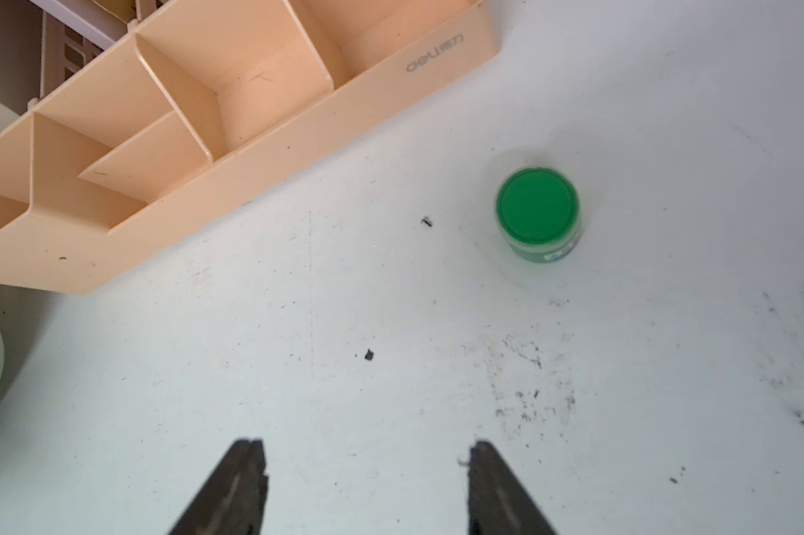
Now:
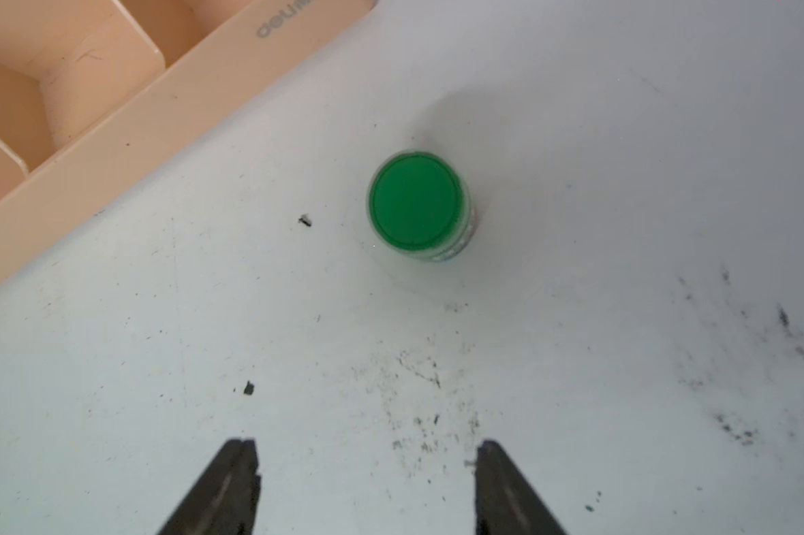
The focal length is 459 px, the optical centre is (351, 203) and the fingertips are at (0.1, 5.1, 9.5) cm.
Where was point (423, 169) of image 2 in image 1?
[546, 181]
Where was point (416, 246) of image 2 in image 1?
[536, 241]
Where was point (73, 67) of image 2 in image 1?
[245, 84]
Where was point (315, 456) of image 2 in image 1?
[425, 416]
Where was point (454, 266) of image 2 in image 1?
[559, 267]
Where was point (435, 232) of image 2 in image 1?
[554, 231]
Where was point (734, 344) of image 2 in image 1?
out of view
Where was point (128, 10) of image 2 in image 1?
[313, 46]
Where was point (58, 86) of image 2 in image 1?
[232, 99]
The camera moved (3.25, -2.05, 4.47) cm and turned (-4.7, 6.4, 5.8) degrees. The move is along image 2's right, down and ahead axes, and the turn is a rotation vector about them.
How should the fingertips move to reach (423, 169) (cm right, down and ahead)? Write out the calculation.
Same point in image 1: (546, 181)
Lens distortion: small
Without the rotation = (546, 181) rotated by (4.7, -6.4, -5.8) degrees = (485, 128)
Disparity in x = 485 − 423 = 62 px
Pixels from centre = 485 − 351 = 134 px
Depth = (focal length × move right − pixels from centre × move ahead) / disparity = (459 × 3.25 − 134 × 4.47) / 62 = (1491.75 − 598.98) / 62 = 892.77 / 62 = 14.4 cm
Right of the camera = (x − centre x) × depth / focal length = (423 − 351) × 14.4 / 459 = 2.3 cm
Down from the camera = (y − centre y) × depth / focal length = (169 − 203) × 14.4 / 459 = -1.1 cm
Offset = (right, down, depth) − fingertips = (2.3, -1.1, 14.4) − (0.1, 5.1, 9.5) = (2.2, -6.2, 4.9) cm
Between the fingers? no
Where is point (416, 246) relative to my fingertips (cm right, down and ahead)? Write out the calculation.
Same point in image 1: (536, 241)
Lens distortion: small
Without the rotation = (536, 241) rotated by (4.7, -6.4, -5.8) degrees = (479, 187)
Disparity in x = 479 − 416 = 63 px
Pixels from centre = 479 − 351 = 128 px
Depth = (focal length × move right − pixels from centre × move ahead) / disparity = (459 × 3.25 − 128 × 4.47) / 63 = (1491.75 − 572.16) / 63 = 919.59 / 63 = 14.6 cm
Right of the camera ≈ 2.1 cm
Down from the camera ≈ 1.2 cm
Offset = (right, down, depth) − fingertips = (2.1, 1.2, 14.6) − (0.1, 5.1, 9.5) = (2.0, -3.9, 5.1) cm
Between the fingers? no
